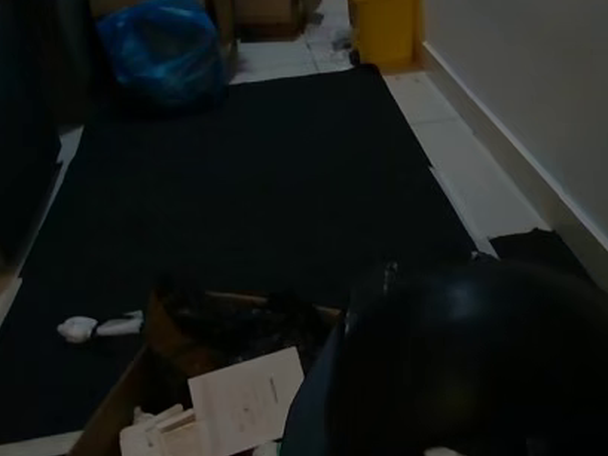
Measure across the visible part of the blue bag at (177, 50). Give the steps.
True size ~ 28.8 cm
Edges: (115, 74), (217, 36)
Apparent size = sqrt((217 - 115)**2 + (74 - 36)**2) = 109 px
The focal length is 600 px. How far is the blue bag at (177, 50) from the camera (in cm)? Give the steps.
Depth = focal length * true size / apparent size = 600 * 28.8 / 109 = 158.5 cm
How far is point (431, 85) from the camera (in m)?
1.722
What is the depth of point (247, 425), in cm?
65.9
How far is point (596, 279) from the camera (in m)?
1.005
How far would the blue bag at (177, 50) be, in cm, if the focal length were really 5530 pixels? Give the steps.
Depth = focal length * true size / apparent size = 5530 * 28.8 / 109 = 1461.1 cm
